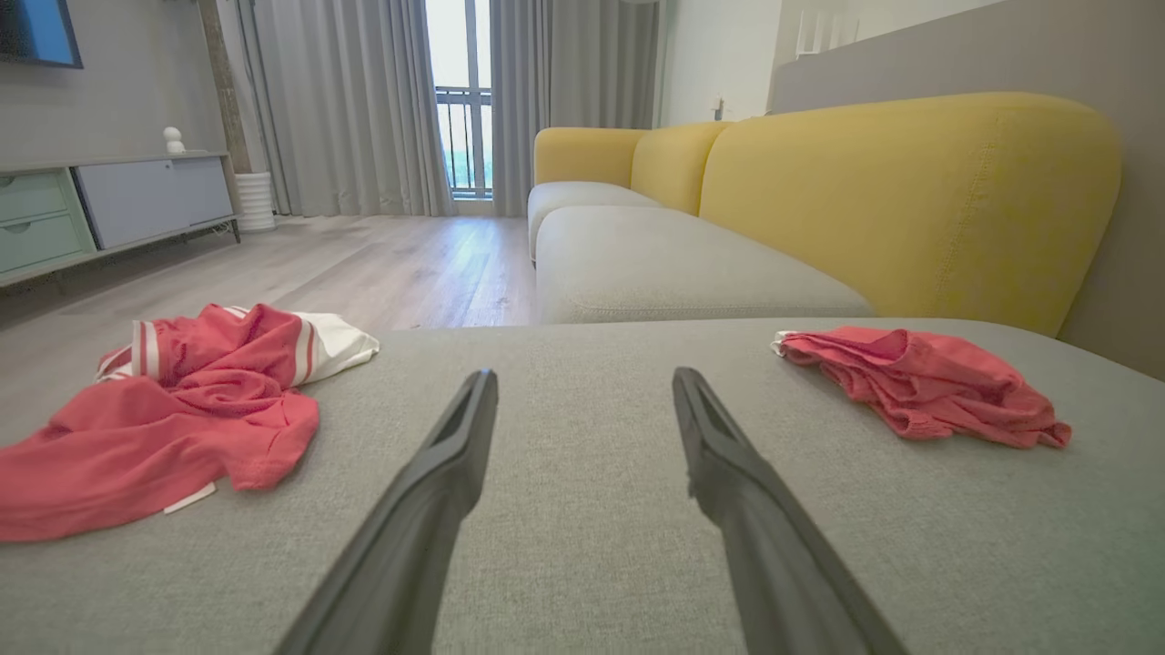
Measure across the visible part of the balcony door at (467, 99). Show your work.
Physical span ≈ 43.6 cm
Edges: (436, 101), (492, 99)
Span in the image = √((492 - 436)² + (101 - 99)²) = 56 px
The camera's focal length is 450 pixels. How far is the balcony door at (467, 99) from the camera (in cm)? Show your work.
Depth = focal length × physical span / span in the image = 450 × 43.6 / 56 = 350.4 cm
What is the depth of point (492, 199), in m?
3.67
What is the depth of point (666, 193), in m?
2.02
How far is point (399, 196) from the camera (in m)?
3.58
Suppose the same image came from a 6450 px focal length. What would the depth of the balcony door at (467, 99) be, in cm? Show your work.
Depth = focal length × physical span / span in the image = 6450 × 43.6 / 56 = 5021.8 cm
